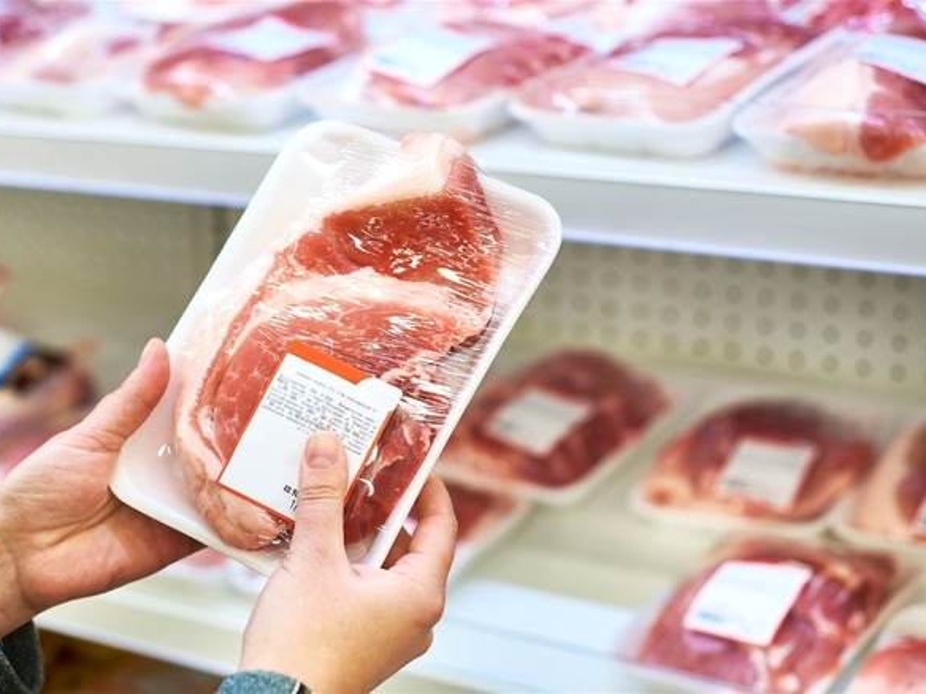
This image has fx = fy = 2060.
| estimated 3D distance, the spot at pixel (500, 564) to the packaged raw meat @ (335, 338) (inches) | 15.5 |
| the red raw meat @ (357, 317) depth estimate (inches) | 39.8 |
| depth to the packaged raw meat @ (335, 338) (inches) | 39.5 |
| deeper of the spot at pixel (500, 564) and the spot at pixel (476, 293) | spot at pixel (500, 564) |
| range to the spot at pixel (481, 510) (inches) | 54.5 |
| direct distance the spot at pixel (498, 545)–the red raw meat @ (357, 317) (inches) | 15.8 |
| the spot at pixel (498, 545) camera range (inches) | 54.0 |
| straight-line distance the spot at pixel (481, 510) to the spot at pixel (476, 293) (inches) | 15.5 |
